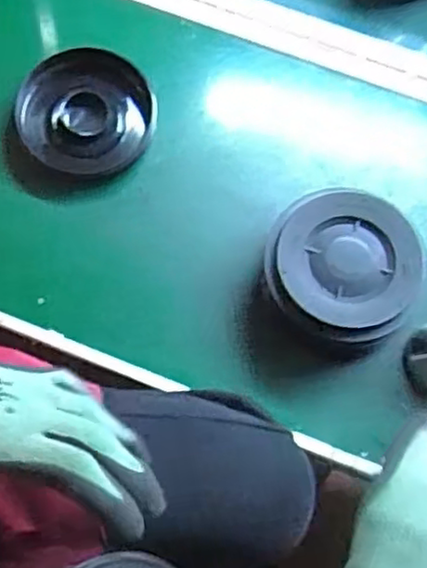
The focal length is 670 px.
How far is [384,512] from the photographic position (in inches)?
14.21

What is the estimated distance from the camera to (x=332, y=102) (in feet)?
2.06

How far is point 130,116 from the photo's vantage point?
25.97 inches

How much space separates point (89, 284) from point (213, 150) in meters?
0.17

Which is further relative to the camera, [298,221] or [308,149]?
[308,149]

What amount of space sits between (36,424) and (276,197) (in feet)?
1.10

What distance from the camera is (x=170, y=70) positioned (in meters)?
0.62

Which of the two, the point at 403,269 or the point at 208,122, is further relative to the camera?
the point at 208,122

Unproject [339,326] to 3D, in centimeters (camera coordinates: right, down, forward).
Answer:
(9.2, 3.2, 52.1)

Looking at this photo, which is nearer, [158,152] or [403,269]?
[403,269]

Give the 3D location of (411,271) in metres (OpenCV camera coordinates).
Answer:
(0.147, -0.009, 0.532)

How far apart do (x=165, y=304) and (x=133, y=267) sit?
44 mm

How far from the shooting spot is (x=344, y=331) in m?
0.53

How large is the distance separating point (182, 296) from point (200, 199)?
0.293 ft

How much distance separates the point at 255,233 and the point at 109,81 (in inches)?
7.43

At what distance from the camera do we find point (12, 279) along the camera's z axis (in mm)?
565

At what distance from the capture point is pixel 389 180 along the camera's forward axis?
2.025ft

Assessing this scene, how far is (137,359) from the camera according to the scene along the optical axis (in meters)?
0.56

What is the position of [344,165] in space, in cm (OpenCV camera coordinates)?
(11.4, -10.6, 61.7)

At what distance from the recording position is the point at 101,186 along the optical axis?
0.59m

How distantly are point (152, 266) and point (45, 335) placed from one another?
11.0 centimetres
